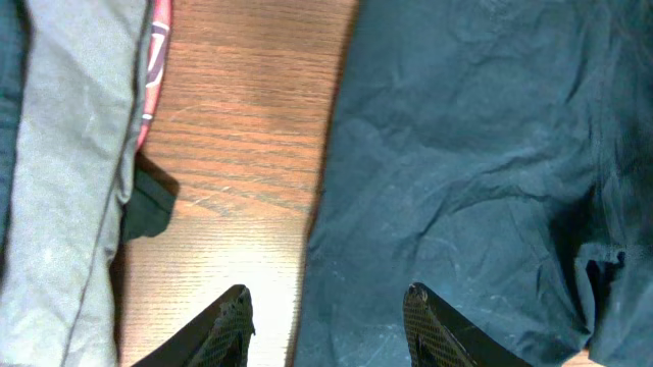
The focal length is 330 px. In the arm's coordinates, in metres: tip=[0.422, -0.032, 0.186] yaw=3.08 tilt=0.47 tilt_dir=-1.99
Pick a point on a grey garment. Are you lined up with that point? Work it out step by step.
Grey garment: pixel (76, 133)
Spot straight below the gripper: (289, 218)
Offset right in the image ≈ -0.147 m
Offset up in the image ≈ 0.065 m
Image right, in the arm's axes = (cos(yaw), sin(yaw)) = (cos(3.08), sin(3.08)) = (-0.998, 0.062)
Image up, in the arm's axes = (-sin(yaw), cos(yaw)) = (-0.062, -0.998)
Move = offset right · image right + offset up · image up = -0.147 · (-0.998, 0.062) + 0.065 · (-0.062, -0.998) = (0.143, -0.074) m
Goal = tip + move = (0.422, -0.032) + (0.143, -0.074) = (0.565, -0.106) m
Distance to move = √(0.143² + (-0.074)²) = 0.161 m
Lined up (within 0.02 m)? 0.161 ≥ 0.02, so no
